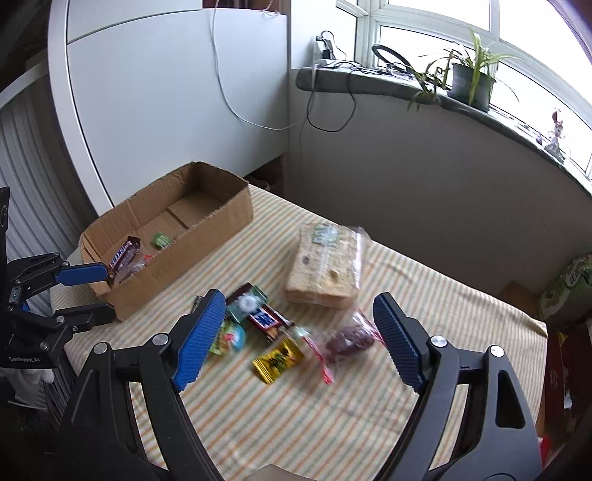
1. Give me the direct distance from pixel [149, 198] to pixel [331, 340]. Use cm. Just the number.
36.4
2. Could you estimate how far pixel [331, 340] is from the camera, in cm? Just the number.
19.7
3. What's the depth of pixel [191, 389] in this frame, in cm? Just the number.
17.4
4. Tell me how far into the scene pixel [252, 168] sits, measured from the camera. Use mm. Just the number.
714
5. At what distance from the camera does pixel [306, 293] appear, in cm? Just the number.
23.2
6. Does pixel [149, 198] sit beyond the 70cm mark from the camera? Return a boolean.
false
